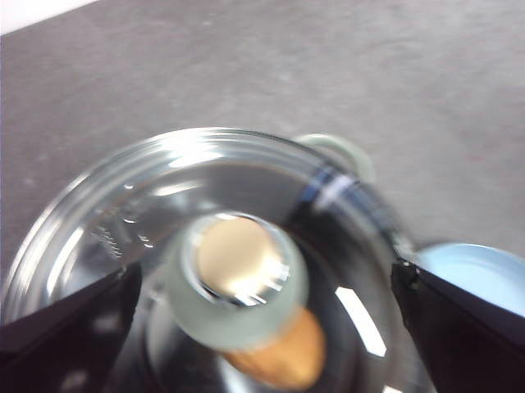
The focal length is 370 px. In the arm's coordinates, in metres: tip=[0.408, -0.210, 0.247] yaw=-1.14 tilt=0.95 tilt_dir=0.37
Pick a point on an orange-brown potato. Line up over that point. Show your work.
Orange-brown potato: pixel (282, 359)
Going straight down, the gripper lands at: (257, 322)
Gap right in the picture ≈ 0.019 m
Gap up in the picture ≈ -0.004 m
Picture right, in the arm's axes = (cos(yaw), sin(yaw)) = (cos(-1.14), sin(-1.14)) = (0.418, -0.909)
Picture up, in the arm's axes = (-sin(yaw), cos(yaw)) = (0.909, 0.418)
Move = gap right × picture right + gap up × picture up = 0.019 × (0.418, -0.909) + (-0.004) × (0.909, 0.418) = (0.004, -0.019) m
Goal = tip + move = (0.408, -0.210) + (0.004, -0.019) = (0.412, -0.229) m
Length of the move = √(0.004² + (-0.019)²) = 0.019 m
Lined up before moving (within 0.02 m)? 0.019 < 0.02, so yes
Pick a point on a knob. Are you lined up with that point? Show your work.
Knob: pixel (239, 275)
Going straight down, the gripper lands at: (257, 322)
Gap right in the picture ≈ -0.011 m
Gap up in the picture ≈ 0.015 m
Picture right, in the arm's axes = (cos(yaw), sin(yaw)) = (cos(-1.14), sin(-1.14)) = (0.418, -0.909)
Picture up, in the arm's axes = (-sin(yaw), cos(yaw)) = (0.909, 0.418)
Move = gap right × picture right + gap up × picture up = -0.011 × (0.418, -0.909) + 0.015 × (0.909, 0.418) = (0.009, 0.016) m
Goal = tip + move = (0.408, -0.210) + (0.009, 0.016) = (0.417, -0.194) m
Length of the move = √(0.009² + 0.016²) = 0.018 m
Lined up (within 0.02 m)? 0.018 < 0.02, so yes
